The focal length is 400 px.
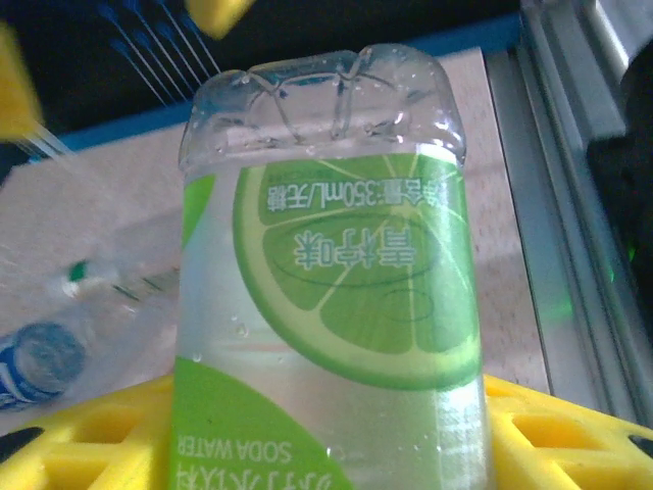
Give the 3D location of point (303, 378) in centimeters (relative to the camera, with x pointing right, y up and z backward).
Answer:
(-0.3, -2.0, -5.9)

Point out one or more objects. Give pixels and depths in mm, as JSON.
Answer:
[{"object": "lime bottle", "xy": [327, 306], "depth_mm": 61}]

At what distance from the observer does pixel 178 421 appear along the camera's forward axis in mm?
62

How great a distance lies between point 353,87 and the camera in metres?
0.070

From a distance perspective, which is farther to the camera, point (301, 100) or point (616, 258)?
point (616, 258)

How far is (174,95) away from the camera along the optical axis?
1.862ft

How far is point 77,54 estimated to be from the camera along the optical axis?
1.732 ft

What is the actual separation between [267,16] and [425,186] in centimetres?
47.8

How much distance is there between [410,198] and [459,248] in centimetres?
1.2

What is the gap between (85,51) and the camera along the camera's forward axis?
1.713ft

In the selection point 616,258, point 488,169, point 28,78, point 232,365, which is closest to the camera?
point 232,365

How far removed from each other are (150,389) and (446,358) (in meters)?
0.057

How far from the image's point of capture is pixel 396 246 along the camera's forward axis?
0.204 ft

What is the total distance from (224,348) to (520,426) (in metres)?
0.051

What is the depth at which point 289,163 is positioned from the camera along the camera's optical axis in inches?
2.63

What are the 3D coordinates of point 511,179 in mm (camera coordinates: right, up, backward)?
(147, 52, -313)

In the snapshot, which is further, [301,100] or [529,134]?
[529,134]

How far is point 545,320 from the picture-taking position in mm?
249
